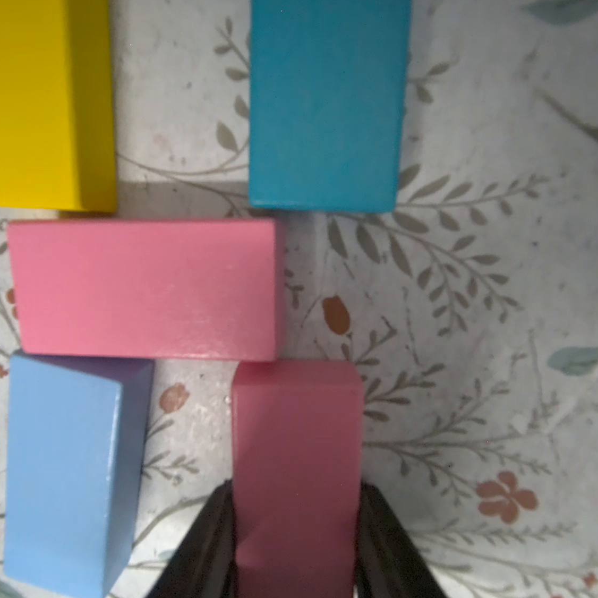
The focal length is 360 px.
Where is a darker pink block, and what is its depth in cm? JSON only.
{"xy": [297, 429], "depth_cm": 8.1}
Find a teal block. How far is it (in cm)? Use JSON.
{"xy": [326, 99], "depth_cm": 6.8}
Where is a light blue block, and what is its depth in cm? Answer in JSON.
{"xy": [70, 480], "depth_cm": 8.9}
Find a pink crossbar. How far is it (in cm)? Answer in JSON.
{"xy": [142, 289], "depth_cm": 7.8}
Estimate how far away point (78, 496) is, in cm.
8.9
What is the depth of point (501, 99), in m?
0.077
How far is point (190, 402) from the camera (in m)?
0.098
